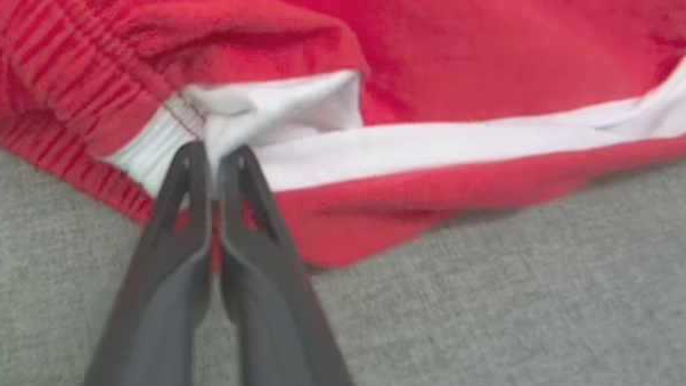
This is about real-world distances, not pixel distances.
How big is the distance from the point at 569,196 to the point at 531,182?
0.019 meters

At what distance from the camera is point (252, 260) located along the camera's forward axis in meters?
0.076

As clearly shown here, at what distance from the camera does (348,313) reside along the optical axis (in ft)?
0.418

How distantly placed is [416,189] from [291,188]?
30 mm

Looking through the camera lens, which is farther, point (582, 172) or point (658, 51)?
point (658, 51)

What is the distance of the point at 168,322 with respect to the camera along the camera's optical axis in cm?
6.7

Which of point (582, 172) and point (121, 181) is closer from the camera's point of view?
point (121, 181)

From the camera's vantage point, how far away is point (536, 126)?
15.4cm

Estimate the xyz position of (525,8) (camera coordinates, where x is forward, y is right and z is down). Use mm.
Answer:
(152, 47, -49)

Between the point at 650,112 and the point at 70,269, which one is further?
the point at 650,112

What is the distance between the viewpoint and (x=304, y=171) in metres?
0.121

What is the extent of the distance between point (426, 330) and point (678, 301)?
0.070 metres

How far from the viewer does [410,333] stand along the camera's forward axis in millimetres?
131

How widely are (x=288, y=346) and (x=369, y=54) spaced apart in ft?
0.285

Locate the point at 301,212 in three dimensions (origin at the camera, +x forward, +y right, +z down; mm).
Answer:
(121, -9, 4)

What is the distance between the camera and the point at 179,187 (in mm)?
90

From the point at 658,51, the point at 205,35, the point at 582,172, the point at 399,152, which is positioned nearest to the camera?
the point at 205,35

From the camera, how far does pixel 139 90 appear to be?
0.322 feet

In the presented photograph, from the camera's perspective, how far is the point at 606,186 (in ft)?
0.547

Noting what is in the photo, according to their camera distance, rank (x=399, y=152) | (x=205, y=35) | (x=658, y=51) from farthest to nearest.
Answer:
(x=658, y=51), (x=399, y=152), (x=205, y=35)

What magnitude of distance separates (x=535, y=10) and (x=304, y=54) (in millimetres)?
73

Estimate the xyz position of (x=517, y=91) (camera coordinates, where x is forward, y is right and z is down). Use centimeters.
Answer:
(15.3, 4.4, -2.7)

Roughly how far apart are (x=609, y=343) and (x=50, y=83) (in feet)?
0.449
